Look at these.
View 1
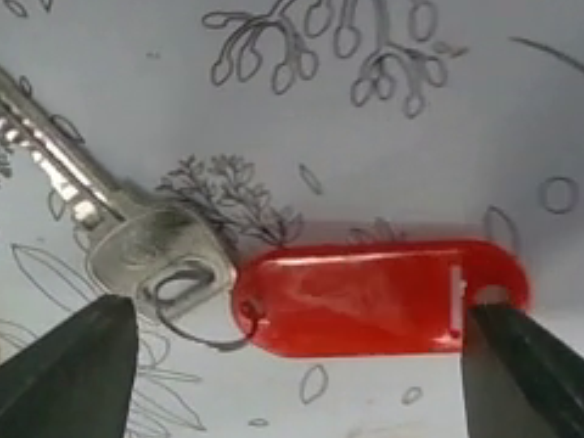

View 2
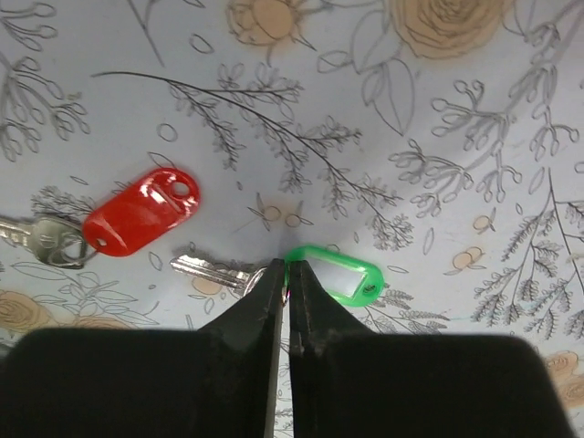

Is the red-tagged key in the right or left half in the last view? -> Left
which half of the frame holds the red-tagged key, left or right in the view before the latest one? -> Right
